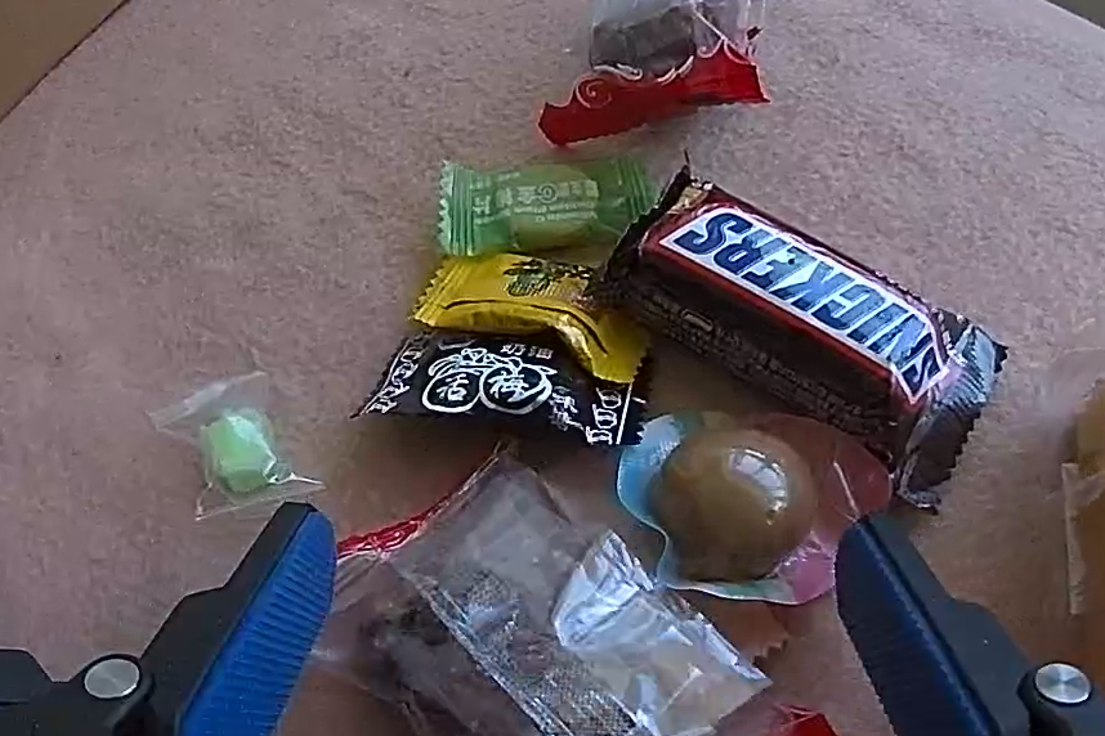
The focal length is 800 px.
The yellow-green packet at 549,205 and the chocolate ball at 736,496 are three inches apart.
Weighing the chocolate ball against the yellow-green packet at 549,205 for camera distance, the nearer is the chocolate ball.
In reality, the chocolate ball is one inch wide.
